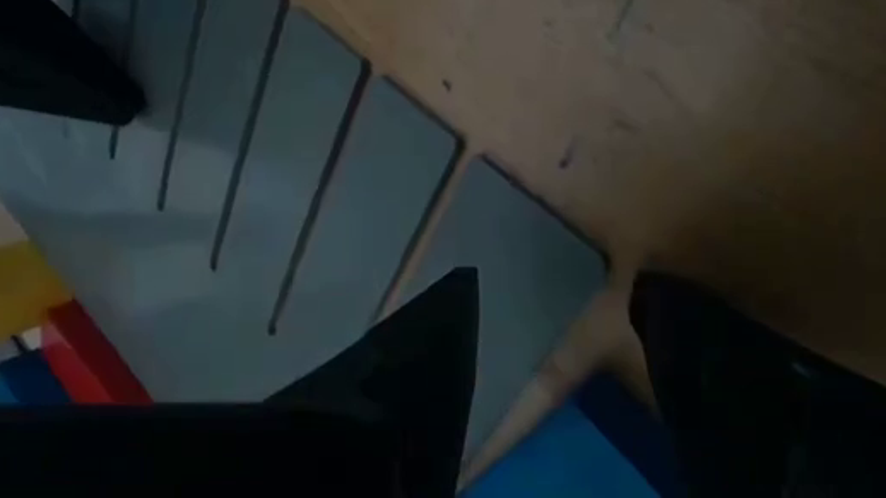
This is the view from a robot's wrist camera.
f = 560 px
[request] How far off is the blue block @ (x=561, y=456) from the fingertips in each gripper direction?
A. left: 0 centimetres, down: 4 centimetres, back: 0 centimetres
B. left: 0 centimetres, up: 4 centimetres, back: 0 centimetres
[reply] A.
